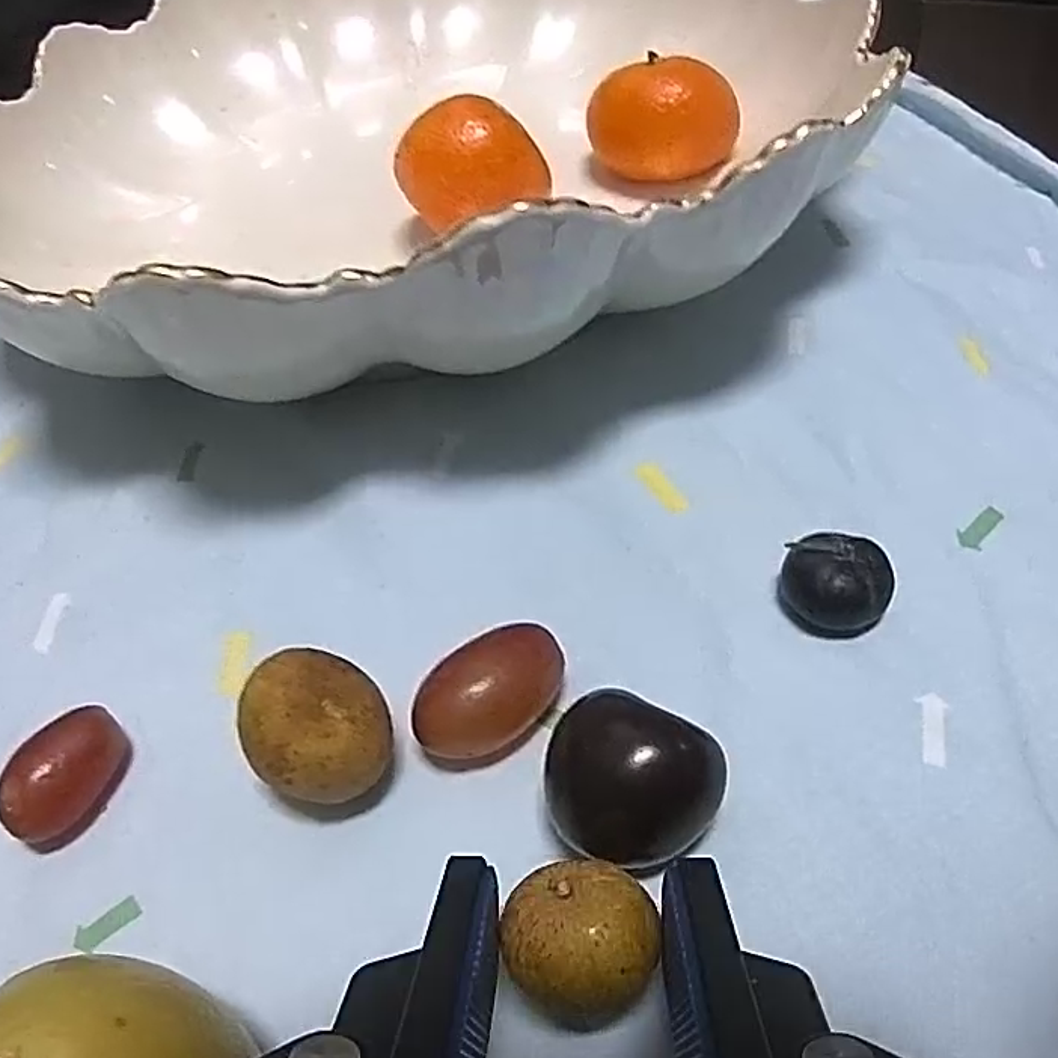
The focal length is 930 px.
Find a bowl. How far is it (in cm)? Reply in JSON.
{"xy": [183, 205], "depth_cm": 26.6}
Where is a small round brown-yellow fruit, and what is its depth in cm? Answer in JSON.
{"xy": [576, 933], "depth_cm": 11.8}
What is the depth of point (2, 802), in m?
0.146
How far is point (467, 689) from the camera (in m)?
0.156
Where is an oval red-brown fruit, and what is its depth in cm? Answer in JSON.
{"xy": [65, 770], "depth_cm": 15.1}
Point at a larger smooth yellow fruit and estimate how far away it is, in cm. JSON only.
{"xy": [116, 1036], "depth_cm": 9.8}
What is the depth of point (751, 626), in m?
0.176
